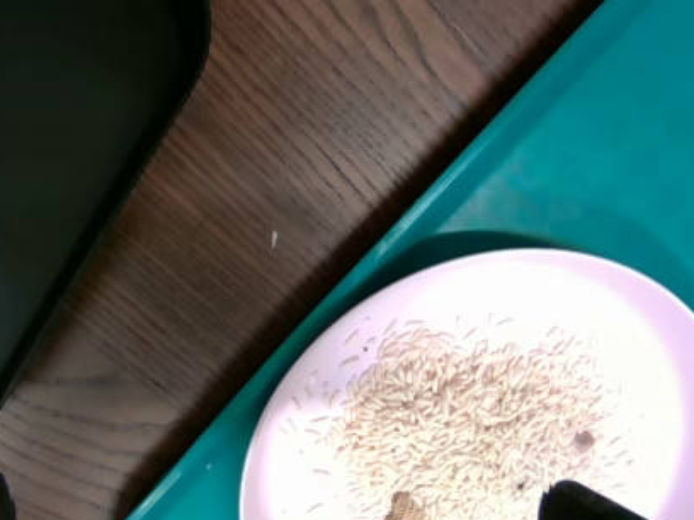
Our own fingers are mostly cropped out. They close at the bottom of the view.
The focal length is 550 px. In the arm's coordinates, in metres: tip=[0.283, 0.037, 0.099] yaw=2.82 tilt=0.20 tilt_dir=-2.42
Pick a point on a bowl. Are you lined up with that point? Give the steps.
Bowl: pixel (533, 286)
Going straight down, the gripper lands at: (248, 317)
Error right in the image ≈ 0.096 m
Error up in the image ≈ 0.014 m
Image right, in the arm's axes = (cos(yaw), sin(yaw)) = (cos(2.82), sin(2.82)) = (-0.949, 0.316)
Image up, in the arm's axes = (-sin(yaw), cos(yaw)) = (-0.316, -0.949)
Move = error right × image right + error up × image up = 0.096 × (-0.949, 0.316) + 0.014 × (-0.316, -0.949) = (-0.096, 0.017) m
New position = tip + move = (0.283, 0.037) + (-0.096, 0.017) = (0.187, 0.054) m
Distance to move = √((-0.096)² + 0.017²) = 0.097 m
Lined up (within 0.02 m)? 0.097 ≥ 0.02, so no
